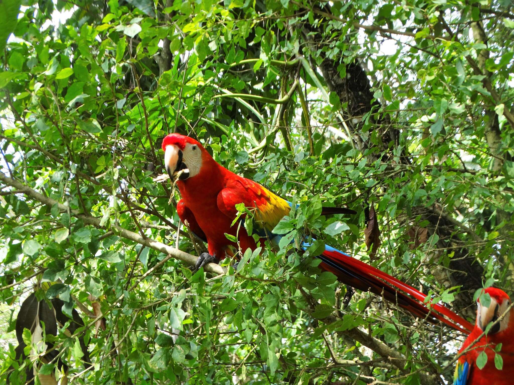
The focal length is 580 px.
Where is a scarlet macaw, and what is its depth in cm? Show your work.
Position in the image: (270, 208)
Edges: (165, 164), (468, 331)
Size in the image = √((468 - 165)² + (331 - 164)²) = 346 px
Physical size ≈ 75.0 cm
Distance from the camera = focal length × physical size / size in the image = 580 × 75.0 / 346 = 125.7 cm
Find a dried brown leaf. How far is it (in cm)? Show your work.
Position in the image: (372, 233)
Edges: (372, 204), (372, 259)
Size in the image = 259 - 204 = 55 px
Physical size ≈ 12.0 cm
Distance from the camera = focal length × physical size / size in the image = 580 × 12.0 / 55 = 126.5 cm
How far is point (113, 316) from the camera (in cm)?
101.2
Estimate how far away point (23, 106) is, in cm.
93.2
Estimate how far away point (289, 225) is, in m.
0.877
